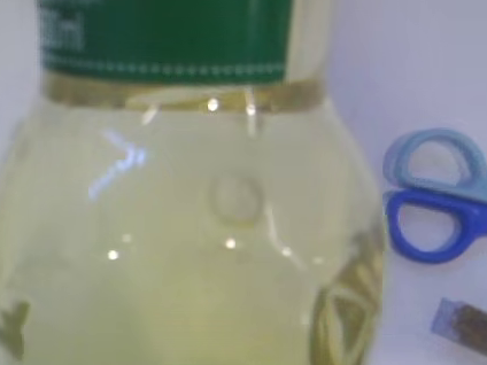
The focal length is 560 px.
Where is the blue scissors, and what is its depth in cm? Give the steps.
Position in the image: (485, 206)
Endpoints: (441, 129), (467, 248)
Size in the image = √((467 − 441)² + (248 − 129)²) = 122 px
Actual size ≈ 5.0 cm
Depth = focal length × actual size / size in the image = 560 × 5.0 / 122 = 23.0 cm
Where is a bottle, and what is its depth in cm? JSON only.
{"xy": [180, 115], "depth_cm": 25.4}
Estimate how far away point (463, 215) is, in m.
0.223
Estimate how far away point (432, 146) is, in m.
0.232
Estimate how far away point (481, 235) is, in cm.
22.3
